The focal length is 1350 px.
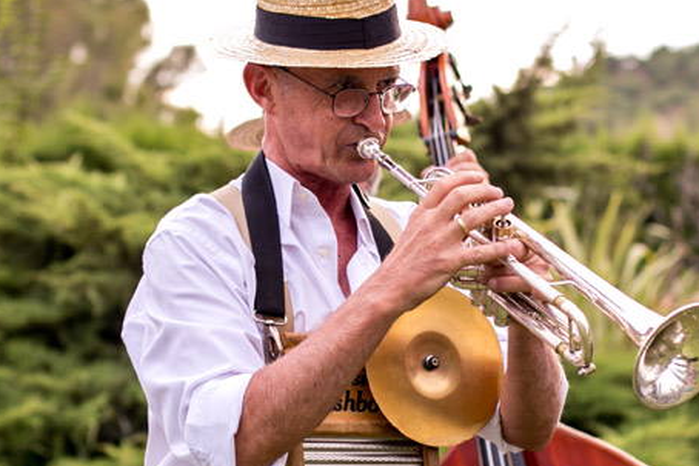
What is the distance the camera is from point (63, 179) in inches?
349

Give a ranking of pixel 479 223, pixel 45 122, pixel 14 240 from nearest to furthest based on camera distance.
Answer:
1. pixel 479 223
2. pixel 14 240
3. pixel 45 122

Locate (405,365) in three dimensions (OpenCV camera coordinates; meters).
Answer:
(0.11, 0.26, 2.59)

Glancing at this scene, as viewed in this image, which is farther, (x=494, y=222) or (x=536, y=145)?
(x=536, y=145)

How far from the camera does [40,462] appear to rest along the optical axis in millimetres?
8318

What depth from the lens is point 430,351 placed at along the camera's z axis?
268 cm

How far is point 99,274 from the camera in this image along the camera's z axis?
8529 mm

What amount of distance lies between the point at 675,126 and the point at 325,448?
536 inches

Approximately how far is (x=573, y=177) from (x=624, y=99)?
1892cm

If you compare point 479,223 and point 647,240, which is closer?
point 479,223

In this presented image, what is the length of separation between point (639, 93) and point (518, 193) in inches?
832

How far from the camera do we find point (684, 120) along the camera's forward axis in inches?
725

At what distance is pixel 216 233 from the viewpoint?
261 centimetres

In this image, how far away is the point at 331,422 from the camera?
2.51 m

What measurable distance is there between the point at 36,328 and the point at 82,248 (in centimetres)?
65

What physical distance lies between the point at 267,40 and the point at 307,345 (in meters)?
0.68

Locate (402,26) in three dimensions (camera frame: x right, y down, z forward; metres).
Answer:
(0.11, -0.43, 2.86)

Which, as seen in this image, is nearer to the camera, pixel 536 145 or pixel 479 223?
pixel 479 223

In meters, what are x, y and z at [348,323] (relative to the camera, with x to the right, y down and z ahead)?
(0.00, 0.16, 2.37)

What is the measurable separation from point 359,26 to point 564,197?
7615 millimetres

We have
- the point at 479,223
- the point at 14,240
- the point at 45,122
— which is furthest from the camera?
the point at 45,122

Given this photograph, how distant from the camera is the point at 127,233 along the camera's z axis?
324 inches

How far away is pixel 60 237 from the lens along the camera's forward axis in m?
8.78
